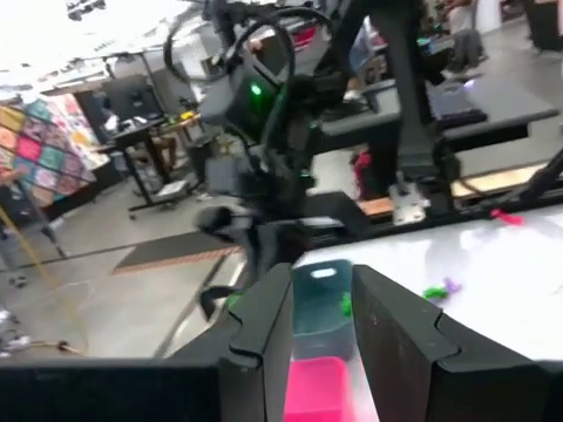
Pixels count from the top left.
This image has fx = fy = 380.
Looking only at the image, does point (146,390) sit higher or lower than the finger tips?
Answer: Point (146,390) is lower in the image.
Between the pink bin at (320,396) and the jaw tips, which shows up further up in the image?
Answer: The jaw tips are further up in the image.
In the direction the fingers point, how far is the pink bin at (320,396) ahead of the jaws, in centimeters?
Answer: 21.6 cm more.
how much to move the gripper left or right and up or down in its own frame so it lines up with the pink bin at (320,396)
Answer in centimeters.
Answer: The gripper should go 2.4 cm to the right and 26.5 cm down.
